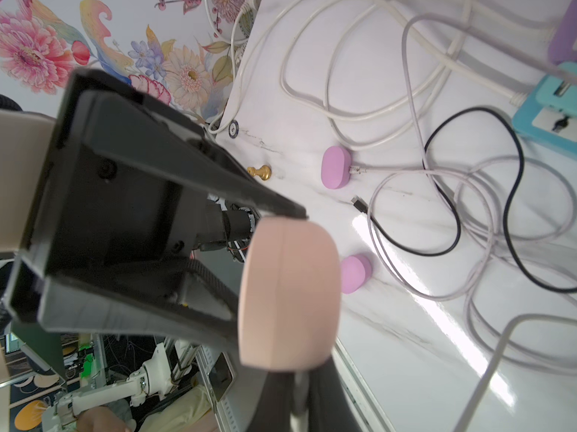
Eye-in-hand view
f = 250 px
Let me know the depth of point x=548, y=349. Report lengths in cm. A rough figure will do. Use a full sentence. The distance between the lens and point x=548, y=349 is 23 centimetres.
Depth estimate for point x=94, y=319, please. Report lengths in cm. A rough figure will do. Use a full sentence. The distance between the lens and point x=94, y=319 is 9 centimetres.
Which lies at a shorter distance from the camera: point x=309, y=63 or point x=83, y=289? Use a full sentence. When point x=309, y=63 and point x=83, y=289 are compared by distance to the camera, the closer is point x=83, y=289.
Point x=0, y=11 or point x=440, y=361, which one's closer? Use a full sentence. For point x=440, y=361 versus point x=0, y=11, closer to the camera is point x=440, y=361.
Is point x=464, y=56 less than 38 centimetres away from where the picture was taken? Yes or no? yes
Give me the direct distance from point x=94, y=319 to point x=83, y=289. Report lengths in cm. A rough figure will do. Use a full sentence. The straight-line distance between point x=94, y=319 and point x=83, y=289 is 1 centimetre.
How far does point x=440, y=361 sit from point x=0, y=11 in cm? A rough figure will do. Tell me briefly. Straight-line distance, point x=0, y=11 to point x=440, y=361: 78 centimetres.
